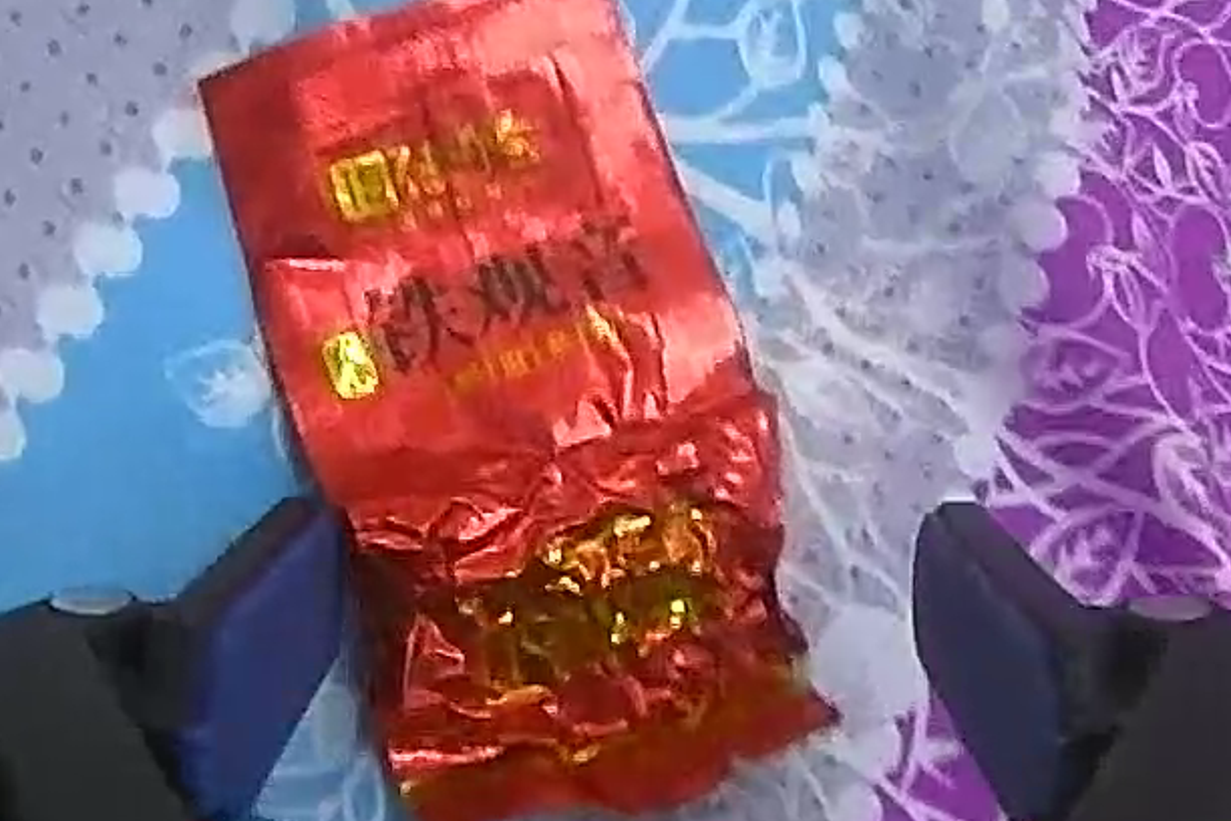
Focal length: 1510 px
- width of the red packet at pixel (507,349) (inches): 2.1
- real length of the red packet at pixel (507,349) (inches): 4.1
- measured depth of the red packet at pixel (507,349) (inches): 7.1
